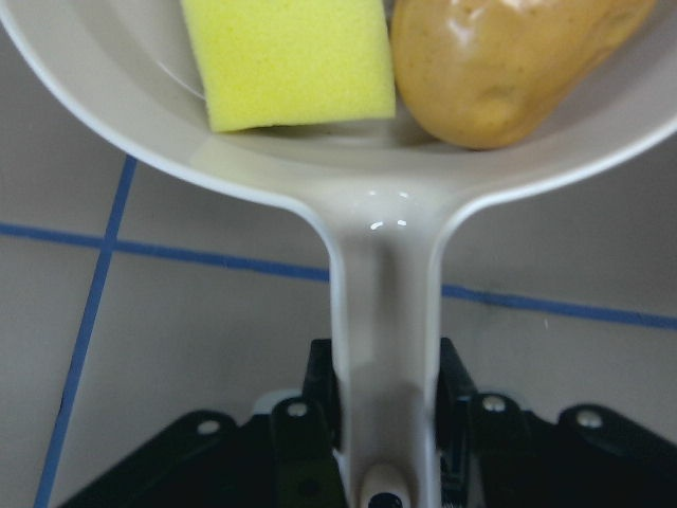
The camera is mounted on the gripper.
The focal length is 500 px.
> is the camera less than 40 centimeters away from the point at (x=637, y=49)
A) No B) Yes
B)
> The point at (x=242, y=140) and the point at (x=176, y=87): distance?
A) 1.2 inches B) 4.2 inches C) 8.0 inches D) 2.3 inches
A)
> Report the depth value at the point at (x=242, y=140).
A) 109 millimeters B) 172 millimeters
B)
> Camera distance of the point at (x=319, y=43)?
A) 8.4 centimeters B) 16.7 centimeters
B)
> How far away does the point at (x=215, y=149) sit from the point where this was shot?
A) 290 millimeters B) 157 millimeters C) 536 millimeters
B)
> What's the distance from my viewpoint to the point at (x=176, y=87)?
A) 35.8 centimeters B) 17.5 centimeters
B)
